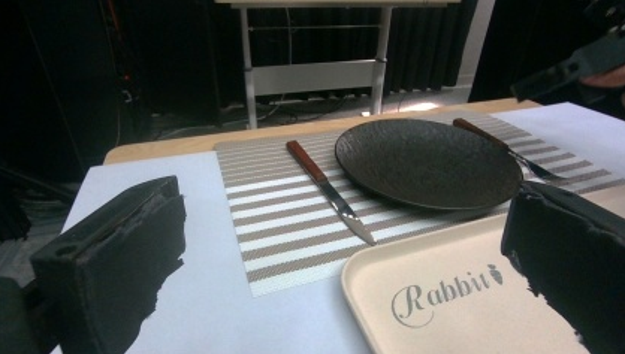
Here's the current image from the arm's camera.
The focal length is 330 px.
| point <263, 33> vs point <491, 63> closest | point <491, 63> |
| farther item, point <190, 203> vs point <145, 121> | point <145, 121> |
| distant one of point <426, 314>, point <51, 194> | point <51, 194> |
| point <222, 320> distance from lens (centimeters) | 22.2 |
